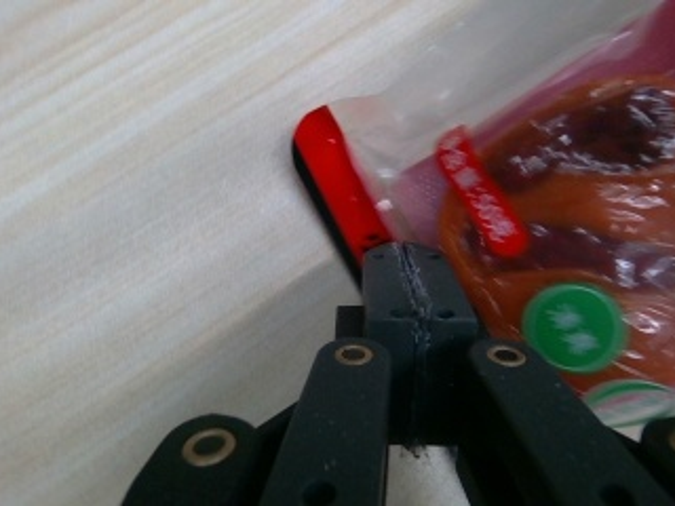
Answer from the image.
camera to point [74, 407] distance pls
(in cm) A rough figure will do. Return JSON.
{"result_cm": 11}

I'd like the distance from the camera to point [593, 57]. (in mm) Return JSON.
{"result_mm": 115}

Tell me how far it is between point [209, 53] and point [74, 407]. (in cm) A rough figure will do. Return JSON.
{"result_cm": 10}

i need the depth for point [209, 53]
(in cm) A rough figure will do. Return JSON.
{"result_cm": 13}

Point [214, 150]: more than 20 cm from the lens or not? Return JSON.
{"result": false}

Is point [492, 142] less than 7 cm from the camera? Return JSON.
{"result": false}

